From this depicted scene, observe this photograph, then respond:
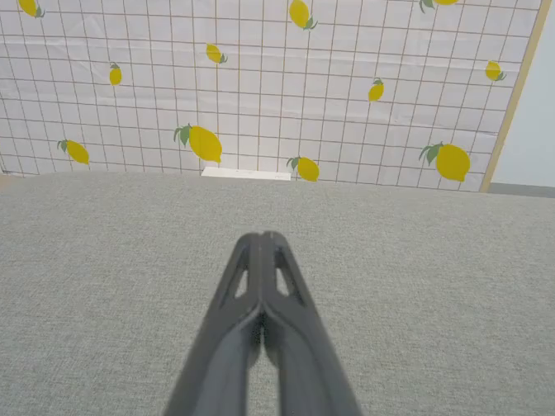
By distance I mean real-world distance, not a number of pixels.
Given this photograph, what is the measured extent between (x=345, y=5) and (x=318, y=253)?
652 mm

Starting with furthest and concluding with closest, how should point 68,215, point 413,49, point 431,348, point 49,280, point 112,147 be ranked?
point 112,147, point 413,49, point 68,215, point 49,280, point 431,348

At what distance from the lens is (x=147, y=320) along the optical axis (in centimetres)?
26.4

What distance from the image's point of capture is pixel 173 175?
0.476 meters

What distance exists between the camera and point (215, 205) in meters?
0.406

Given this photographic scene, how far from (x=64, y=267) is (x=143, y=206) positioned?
10.7 cm

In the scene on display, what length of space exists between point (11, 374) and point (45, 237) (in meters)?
0.150

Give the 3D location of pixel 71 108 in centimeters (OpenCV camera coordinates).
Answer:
(-49.2, -24.0, 92.8)

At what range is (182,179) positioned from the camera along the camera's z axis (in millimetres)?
467

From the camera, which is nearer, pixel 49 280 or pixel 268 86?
pixel 49 280

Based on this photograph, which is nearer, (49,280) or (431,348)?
(431,348)

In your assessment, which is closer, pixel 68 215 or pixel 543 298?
pixel 543 298

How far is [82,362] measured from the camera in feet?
0.769

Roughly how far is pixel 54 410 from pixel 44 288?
109 millimetres

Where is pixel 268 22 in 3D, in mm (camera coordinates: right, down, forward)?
(-20, -379, 824)

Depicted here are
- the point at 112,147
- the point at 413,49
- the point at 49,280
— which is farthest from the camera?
the point at 112,147

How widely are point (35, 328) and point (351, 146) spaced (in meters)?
0.804

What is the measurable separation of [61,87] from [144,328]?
0.848 metres

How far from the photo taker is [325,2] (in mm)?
805

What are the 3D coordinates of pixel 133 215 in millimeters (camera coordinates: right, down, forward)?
(-139, 7, 378)

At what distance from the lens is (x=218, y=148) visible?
0.965m

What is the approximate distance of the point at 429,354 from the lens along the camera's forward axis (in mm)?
252

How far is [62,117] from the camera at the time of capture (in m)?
0.940
